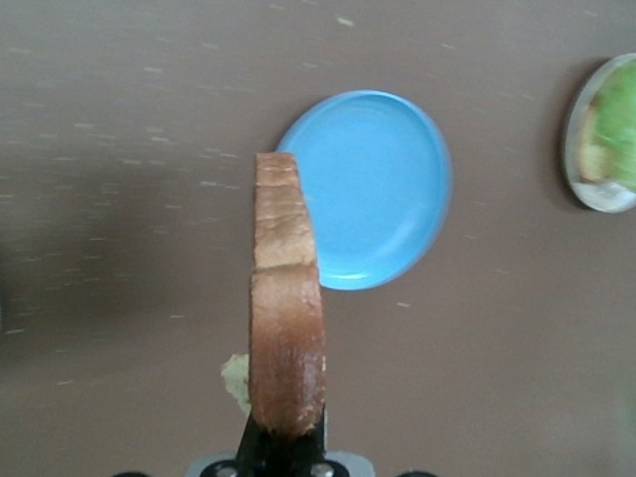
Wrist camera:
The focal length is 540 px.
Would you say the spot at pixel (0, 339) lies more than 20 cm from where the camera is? yes
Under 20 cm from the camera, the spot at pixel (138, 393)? no
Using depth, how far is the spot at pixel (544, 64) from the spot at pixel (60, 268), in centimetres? I'd say 55.0 cm.
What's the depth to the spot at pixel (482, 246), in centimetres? I'd say 64.4 cm.
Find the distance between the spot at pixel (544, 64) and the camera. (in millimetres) Around 606 mm.
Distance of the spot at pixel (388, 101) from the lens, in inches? Roughly 20.2 in from the viewpoint.
